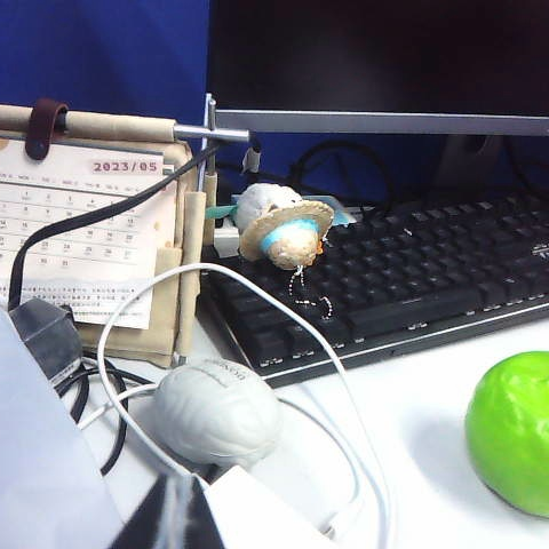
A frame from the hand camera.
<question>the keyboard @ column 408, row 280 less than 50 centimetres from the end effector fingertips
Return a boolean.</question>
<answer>true</answer>
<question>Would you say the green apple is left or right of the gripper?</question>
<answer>Hmm, right.</answer>
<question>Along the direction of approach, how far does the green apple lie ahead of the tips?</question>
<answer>Close to 12.3 centimetres.</answer>
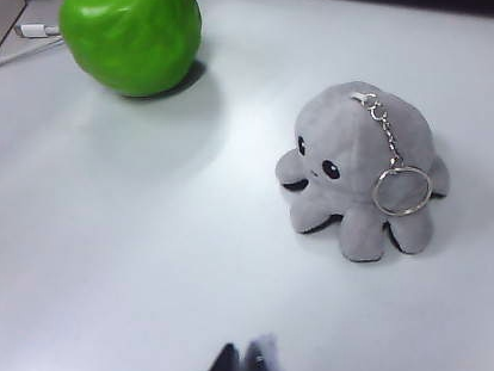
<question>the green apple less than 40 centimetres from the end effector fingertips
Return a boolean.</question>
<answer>true</answer>
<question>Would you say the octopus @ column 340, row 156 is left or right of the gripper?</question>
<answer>Hmm, right.</answer>
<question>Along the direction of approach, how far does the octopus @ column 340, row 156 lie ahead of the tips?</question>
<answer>Close to 12.8 centimetres.</answer>
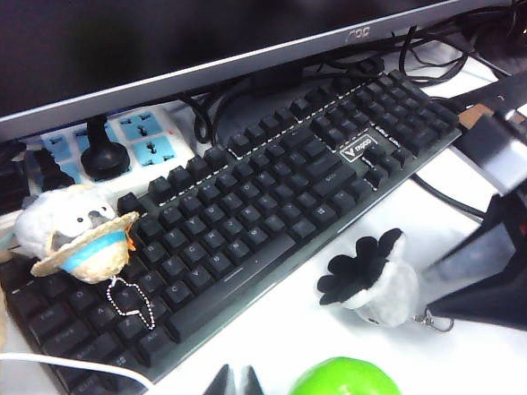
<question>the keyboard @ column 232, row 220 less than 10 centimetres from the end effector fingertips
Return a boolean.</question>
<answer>false</answer>
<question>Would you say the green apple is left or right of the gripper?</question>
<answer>Hmm, right.</answer>
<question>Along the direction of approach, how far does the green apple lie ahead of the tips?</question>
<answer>Close to 8.9 centimetres.</answer>
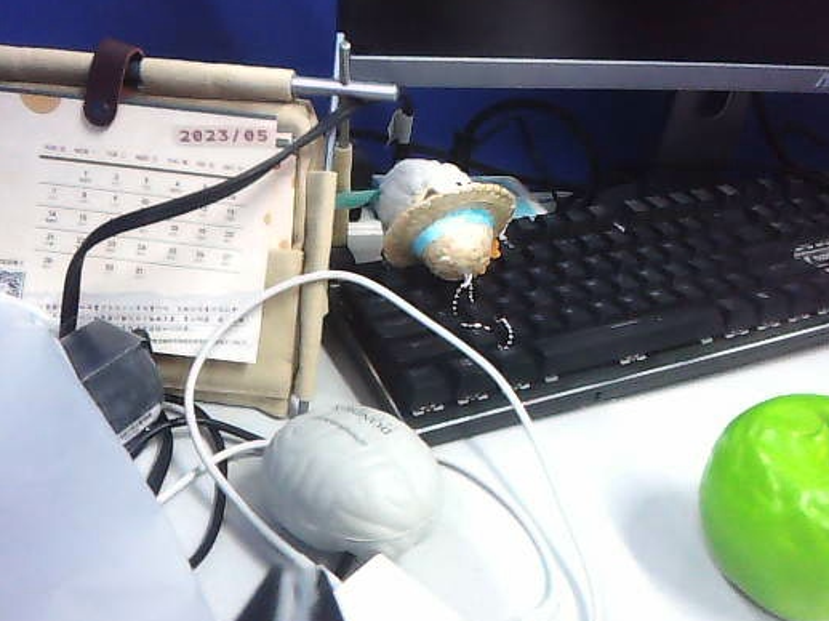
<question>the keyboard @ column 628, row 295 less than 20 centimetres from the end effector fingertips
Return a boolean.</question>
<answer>false</answer>
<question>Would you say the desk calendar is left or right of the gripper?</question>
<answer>Hmm, left.</answer>
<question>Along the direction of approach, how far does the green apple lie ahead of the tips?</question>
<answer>Close to 12.3 centimetres.</answer>
